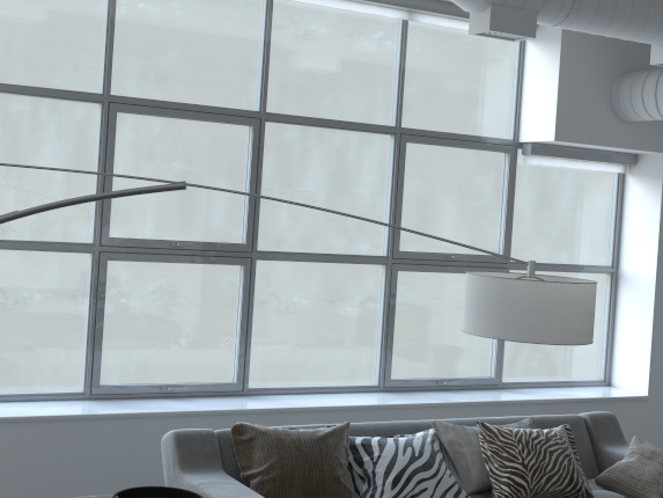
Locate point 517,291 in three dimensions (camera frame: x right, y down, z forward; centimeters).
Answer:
(60, 13, 336)

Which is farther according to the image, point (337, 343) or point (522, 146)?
point (337, 343)

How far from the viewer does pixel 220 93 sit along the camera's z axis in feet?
74.9

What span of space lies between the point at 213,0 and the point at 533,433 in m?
19.3

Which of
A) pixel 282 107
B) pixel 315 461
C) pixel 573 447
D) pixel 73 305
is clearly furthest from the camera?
pixel 282 107

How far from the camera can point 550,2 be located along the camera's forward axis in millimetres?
5270

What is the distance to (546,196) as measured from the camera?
2795 centimetres

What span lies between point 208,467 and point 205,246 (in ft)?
5.13

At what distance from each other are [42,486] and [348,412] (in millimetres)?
1715

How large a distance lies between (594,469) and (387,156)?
20701 millimetres

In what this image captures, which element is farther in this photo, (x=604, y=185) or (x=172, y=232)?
(x=604, y=185)

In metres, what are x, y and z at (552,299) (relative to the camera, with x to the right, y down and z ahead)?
(0.70, 0.16, 3.35)

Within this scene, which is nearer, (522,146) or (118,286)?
(522,146)

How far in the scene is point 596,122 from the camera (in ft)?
21.3

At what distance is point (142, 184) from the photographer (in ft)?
68.7

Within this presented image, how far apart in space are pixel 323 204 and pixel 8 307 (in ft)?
29.2

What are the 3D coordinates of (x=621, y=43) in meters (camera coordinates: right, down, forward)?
(1.81, -1.29, 6.54)

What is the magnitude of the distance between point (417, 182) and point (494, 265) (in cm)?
1968

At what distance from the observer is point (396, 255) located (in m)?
6.16

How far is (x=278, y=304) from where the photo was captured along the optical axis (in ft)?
73.1

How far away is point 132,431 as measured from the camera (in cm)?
504

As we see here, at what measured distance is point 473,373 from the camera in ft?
87.9

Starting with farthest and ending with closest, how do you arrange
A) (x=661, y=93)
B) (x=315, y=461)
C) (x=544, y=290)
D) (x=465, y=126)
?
(x=465, y=126) → (x=661, y=93) → (x=315, y=461) → (x=544, y=290)
